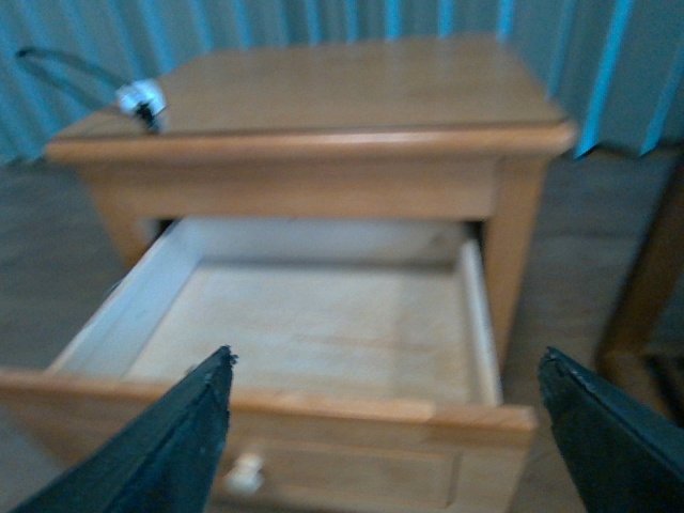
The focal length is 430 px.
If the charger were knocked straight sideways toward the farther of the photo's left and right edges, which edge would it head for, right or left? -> right
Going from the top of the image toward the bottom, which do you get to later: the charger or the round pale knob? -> the round pale knob
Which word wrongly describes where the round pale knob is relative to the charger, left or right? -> left
